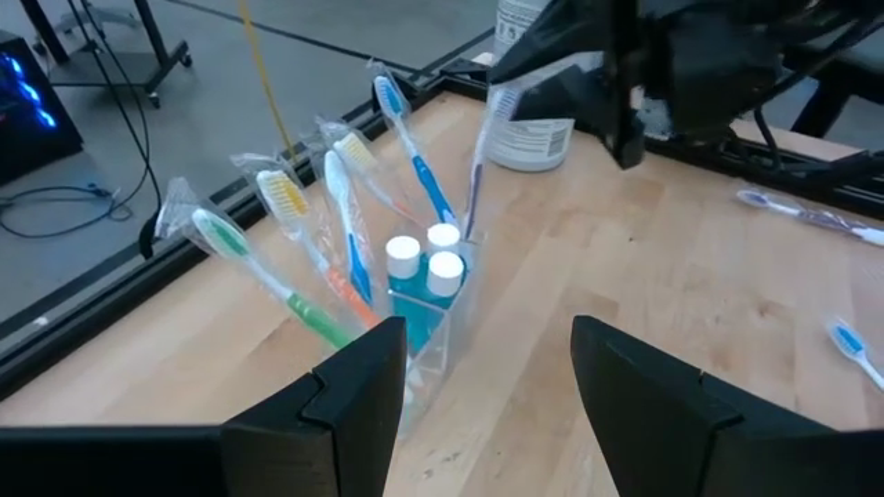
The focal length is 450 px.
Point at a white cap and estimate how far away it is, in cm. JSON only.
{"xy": [404, 247], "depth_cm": 28.9}
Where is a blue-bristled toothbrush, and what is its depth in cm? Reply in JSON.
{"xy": [846, 337], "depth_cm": 36.6}
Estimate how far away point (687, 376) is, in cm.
7.3
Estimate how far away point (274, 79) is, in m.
2.609
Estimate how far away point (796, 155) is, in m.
0.556
